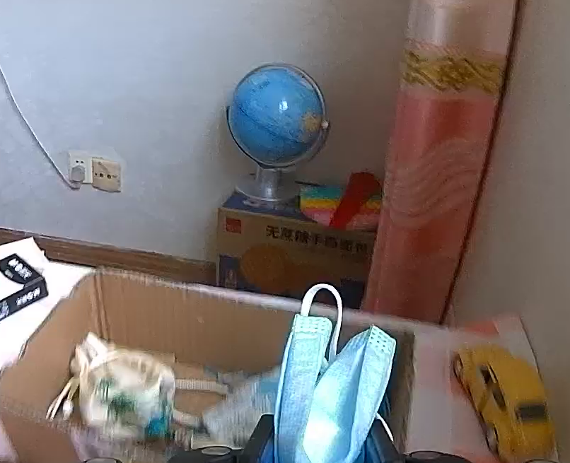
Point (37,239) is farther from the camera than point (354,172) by twenty-seven centimetres.
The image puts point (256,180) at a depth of one hundred fifteen centimetres.
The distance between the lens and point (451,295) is eighty-eight centimetres.
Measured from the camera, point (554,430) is thirty-three centimetres away.
